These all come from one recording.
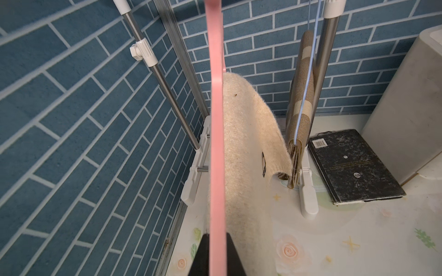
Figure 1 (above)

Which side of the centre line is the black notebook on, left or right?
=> right
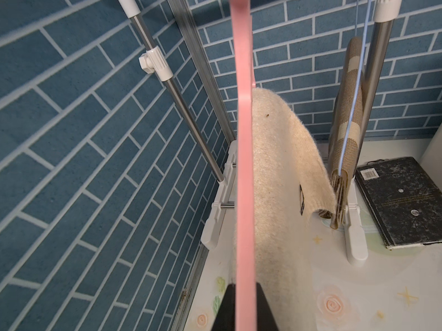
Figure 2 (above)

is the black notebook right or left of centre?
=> right
